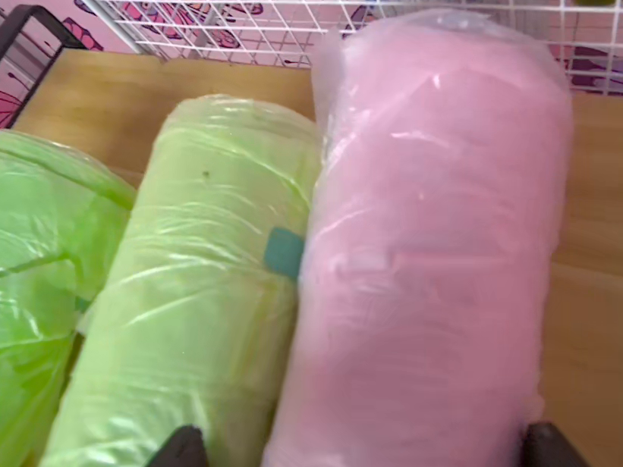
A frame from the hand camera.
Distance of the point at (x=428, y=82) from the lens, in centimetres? It's 10.0 cm away.
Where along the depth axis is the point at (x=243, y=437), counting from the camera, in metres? That's 0.109 m.
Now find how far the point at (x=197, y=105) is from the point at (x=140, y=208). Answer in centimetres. The distance is about 2.9 cm.
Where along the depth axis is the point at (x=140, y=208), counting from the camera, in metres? Close to 0.133 m.
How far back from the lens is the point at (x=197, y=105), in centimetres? 13.7 cm, roughly.
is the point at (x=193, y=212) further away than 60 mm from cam Yes
